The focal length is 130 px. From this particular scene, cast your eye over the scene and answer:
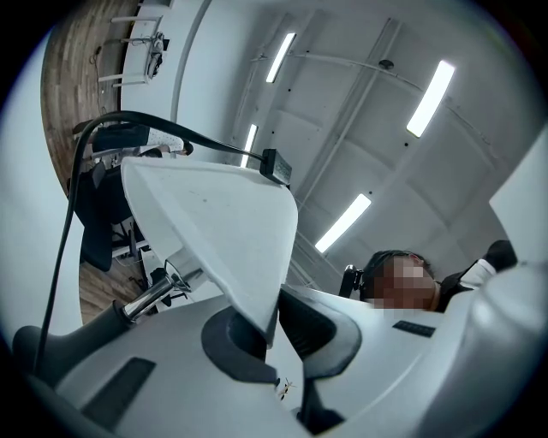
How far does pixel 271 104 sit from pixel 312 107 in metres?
0.96

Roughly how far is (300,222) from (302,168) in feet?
4.47

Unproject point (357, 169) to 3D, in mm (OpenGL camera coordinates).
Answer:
(1522, 943, -2085)

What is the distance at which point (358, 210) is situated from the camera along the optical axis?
160.0cm

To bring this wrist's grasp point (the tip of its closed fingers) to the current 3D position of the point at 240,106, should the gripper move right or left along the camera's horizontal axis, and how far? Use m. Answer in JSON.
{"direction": "left", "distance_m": 1.020}

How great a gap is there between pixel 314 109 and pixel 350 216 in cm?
225.8

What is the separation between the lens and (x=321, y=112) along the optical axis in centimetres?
203.4

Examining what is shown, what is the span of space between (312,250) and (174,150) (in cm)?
320.3

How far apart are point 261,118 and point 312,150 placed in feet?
5.25

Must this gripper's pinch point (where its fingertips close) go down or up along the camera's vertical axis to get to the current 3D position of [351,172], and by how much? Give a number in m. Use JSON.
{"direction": "up", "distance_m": 0.968}

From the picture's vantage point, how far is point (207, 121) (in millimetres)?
2787

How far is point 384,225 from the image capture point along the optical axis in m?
2.09

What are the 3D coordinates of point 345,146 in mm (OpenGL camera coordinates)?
(1310, 1388, -2065)

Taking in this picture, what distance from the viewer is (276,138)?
2906 mm

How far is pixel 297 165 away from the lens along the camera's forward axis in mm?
2803

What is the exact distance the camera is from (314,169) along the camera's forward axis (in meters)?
2.56

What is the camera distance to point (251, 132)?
2565 mm

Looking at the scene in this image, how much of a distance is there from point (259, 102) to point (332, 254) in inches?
174.45

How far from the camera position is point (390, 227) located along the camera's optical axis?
2.02 m

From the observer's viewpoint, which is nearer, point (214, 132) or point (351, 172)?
point (351, 172)

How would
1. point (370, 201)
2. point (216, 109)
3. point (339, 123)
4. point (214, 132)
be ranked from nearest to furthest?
point (370, 201) → point (339, 123) → point (216, 109) → point (214, 132)

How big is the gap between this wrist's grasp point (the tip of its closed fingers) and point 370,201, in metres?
1.85

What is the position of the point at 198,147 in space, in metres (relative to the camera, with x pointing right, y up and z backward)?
(-2.271, 2.137, -3.159)

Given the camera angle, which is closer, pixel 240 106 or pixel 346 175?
pixel 346 175

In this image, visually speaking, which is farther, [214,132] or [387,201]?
[214,132]

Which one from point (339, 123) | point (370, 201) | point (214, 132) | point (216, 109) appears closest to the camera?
point (370, 201)

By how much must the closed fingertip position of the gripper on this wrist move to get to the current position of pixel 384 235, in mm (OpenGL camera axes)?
(2161, -257, -2027)
